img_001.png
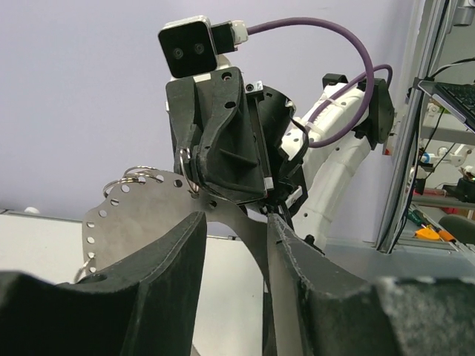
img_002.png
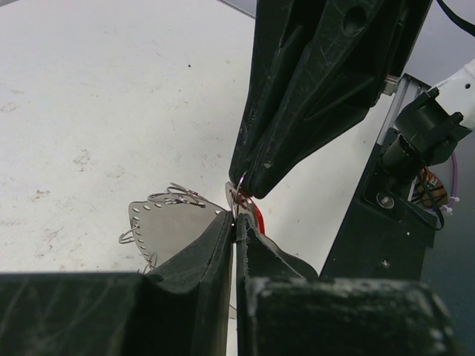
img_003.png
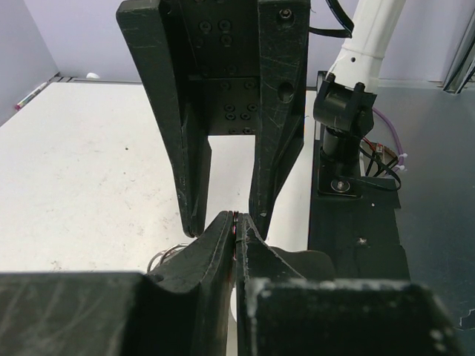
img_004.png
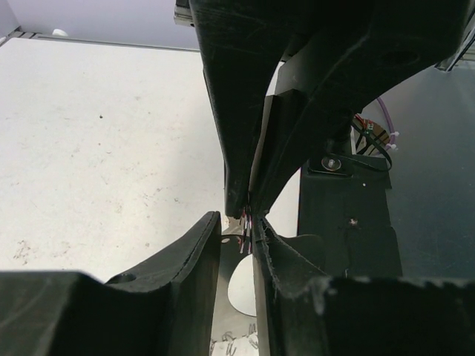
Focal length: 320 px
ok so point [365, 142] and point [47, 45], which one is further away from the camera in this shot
point [47, 45]
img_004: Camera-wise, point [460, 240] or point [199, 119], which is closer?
point [460, 240]
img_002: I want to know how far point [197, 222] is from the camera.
approx. 0.159 m
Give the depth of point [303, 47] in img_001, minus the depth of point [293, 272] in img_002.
0.636 m
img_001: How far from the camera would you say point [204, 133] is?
approx. 0.190 m
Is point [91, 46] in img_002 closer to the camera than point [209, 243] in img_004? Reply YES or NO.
NO
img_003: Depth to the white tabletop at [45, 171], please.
approx. 0.624 m
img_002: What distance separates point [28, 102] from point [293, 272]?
approx. 0.534 m
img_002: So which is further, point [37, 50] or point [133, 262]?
point [37, 50]
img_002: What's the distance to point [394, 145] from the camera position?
approx. 0.503 m
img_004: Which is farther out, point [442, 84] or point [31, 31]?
point [31, 31]
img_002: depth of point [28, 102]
approx. 0.482 m
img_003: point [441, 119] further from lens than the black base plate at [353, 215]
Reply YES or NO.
YES
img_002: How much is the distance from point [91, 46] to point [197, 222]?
approx. 0.550 m
